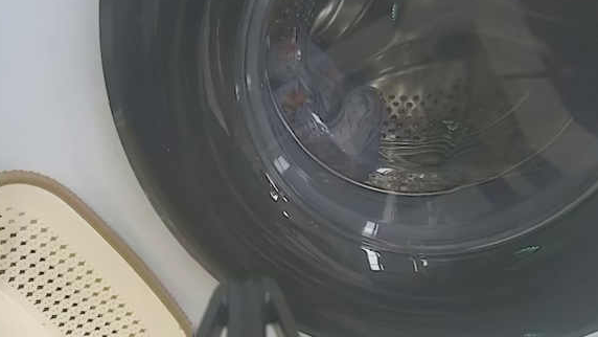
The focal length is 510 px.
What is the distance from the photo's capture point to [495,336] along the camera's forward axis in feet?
1.366

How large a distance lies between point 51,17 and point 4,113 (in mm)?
111

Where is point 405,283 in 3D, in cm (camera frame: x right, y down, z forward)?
(8.7, 9.5, 42.3)

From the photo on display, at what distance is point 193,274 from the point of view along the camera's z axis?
0.498 m

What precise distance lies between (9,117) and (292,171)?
26.0 centimetres

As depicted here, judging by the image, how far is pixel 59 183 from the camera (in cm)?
44.1

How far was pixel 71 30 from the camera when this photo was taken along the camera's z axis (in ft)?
1.290

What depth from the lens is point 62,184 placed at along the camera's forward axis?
1.454 feet

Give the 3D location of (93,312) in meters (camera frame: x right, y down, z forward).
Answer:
(-0.212, 0.149, 0.505)

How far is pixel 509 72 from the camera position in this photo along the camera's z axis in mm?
389

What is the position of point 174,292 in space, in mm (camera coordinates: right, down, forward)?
(-129, 129, 514)

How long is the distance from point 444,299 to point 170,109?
26.4 cm

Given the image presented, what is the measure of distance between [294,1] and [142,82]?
125 mm

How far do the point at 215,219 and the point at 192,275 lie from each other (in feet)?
0.409

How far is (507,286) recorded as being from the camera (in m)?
0.403

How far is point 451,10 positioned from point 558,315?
0.802 feet

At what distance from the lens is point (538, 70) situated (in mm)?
384

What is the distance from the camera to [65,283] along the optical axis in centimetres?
49.0
